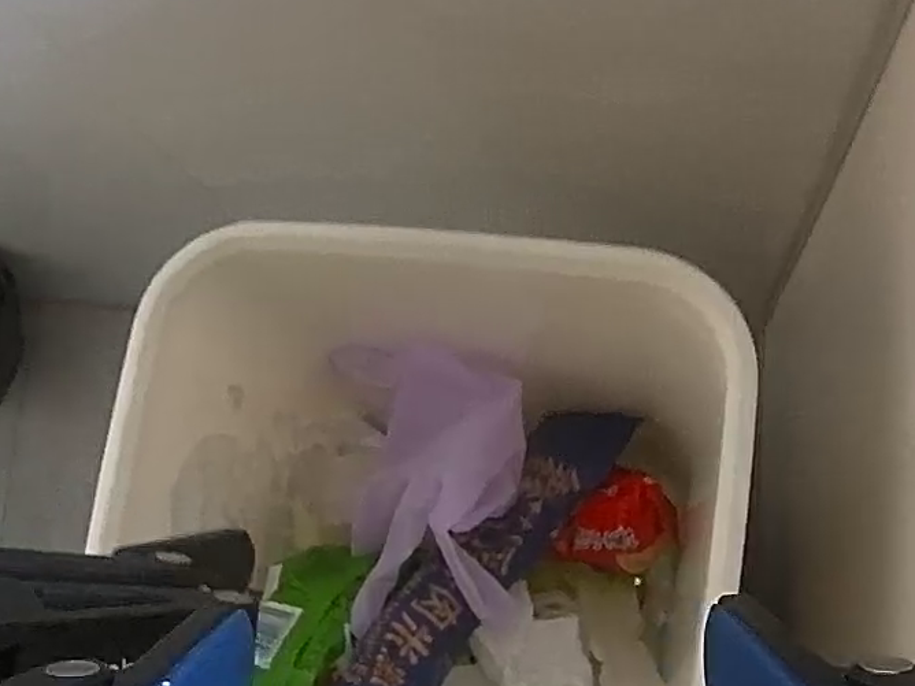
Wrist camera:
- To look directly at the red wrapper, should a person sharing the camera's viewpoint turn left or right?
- right
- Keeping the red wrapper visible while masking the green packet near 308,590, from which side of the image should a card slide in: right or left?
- left
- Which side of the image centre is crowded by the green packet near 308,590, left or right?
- left
